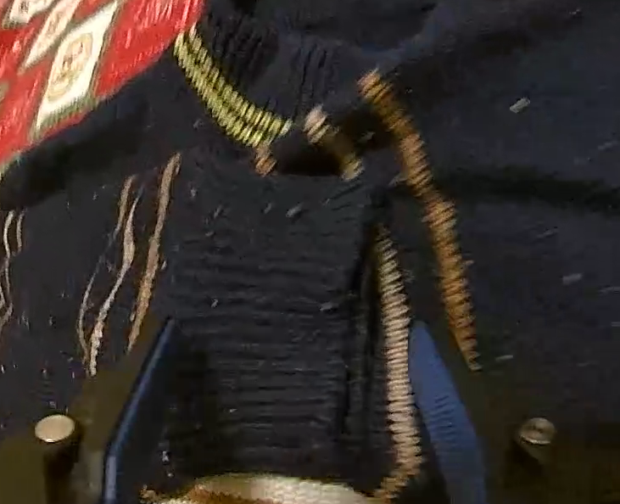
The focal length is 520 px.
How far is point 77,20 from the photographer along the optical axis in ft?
1.080

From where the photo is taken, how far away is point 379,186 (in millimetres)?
132

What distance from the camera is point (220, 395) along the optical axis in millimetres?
124

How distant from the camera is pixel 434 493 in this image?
0.337 ft

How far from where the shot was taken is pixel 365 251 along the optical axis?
0.126 m

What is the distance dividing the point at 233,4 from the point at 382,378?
134 millimetres

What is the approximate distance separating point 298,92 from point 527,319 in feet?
0.315

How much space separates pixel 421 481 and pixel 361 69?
0.363 feet

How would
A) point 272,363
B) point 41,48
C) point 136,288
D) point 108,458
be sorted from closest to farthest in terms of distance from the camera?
point 108,458
point 272,363
point 136,288
point 41,48

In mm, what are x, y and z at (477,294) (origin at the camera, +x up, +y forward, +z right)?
(-10, 112, 37)

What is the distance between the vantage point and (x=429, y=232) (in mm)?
124

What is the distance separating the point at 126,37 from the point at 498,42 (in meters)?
0.216

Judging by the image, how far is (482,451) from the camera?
0.243ft

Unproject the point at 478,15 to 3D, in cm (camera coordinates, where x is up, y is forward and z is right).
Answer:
(5.7, 11.4, 4.2)

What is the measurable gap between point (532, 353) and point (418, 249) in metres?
0.038

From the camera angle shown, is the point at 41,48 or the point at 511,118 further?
the point at 41,48

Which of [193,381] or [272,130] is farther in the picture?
[272,130]

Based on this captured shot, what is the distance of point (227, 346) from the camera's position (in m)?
0.126

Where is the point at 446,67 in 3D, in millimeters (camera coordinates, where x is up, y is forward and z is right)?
(44, 118, 34)

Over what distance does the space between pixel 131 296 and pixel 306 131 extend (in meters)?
0.077

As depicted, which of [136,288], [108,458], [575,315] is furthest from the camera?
[136,288]

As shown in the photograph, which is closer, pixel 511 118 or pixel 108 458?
pixel 108 458

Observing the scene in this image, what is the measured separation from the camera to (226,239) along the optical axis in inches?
5.23
